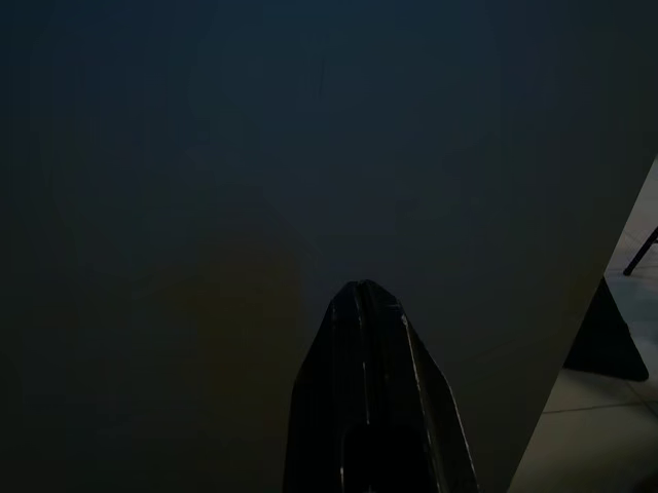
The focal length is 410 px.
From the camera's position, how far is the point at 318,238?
277 millimetres

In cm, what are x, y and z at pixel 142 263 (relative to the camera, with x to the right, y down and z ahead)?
(-12.5, 0.9, 27.3)

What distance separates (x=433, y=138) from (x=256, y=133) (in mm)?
103

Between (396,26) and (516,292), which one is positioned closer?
(396,26)

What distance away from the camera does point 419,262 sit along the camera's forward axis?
0.298 m

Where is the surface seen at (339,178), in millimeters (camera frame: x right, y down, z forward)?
(5, -44, 255)

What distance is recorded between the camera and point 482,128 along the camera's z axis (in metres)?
0.246

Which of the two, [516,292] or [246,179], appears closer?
[246,179]

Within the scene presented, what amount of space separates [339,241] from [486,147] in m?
0.109

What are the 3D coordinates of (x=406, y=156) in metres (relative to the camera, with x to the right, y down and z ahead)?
(0.045, -0.056, 0.252)

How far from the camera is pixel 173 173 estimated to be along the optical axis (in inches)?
9.53

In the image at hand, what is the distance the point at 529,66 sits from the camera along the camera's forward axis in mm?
227

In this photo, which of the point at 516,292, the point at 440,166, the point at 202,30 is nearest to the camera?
the point at 202,30

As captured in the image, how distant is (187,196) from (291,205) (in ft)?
0.207

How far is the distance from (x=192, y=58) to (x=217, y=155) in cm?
5.3

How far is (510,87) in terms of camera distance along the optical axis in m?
0.233

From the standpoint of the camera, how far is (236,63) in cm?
21.3

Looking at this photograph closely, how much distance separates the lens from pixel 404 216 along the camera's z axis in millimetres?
275

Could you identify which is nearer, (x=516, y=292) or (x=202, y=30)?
(x=202, y=30)

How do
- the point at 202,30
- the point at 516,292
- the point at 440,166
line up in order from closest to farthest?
the point at 202,30 < the point at 440,166 < the point at 516,292

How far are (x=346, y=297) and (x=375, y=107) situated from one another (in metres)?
0.164

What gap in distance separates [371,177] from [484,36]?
9.6 cm

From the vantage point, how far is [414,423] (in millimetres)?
67
